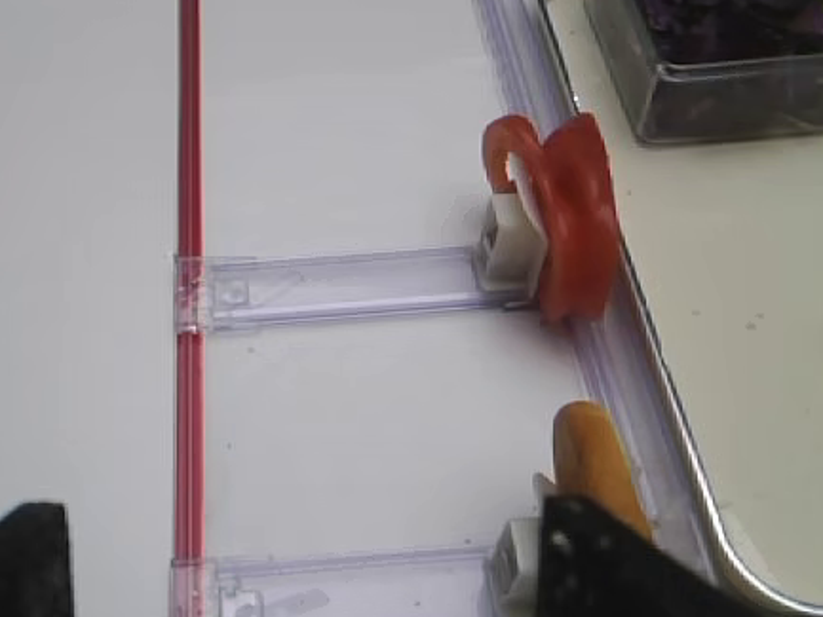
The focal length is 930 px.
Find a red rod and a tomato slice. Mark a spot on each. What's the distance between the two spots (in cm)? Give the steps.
Red rod: pixel (189, 486), depth ≈ 35.8 cm
Tomato slice: pixel (565, 166), depth ≈ 36.1 cm
Offset across the image ≈ 19.1 cm
Depth offset = 36.1 - 35.8 = 0.3 cm
Total distance = √(offset across the image² + depth offset²) = √(19.1² + 0.3²) = 19.1 cm
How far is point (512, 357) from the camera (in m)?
0.386
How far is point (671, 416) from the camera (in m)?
0.352
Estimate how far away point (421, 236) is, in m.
0.423
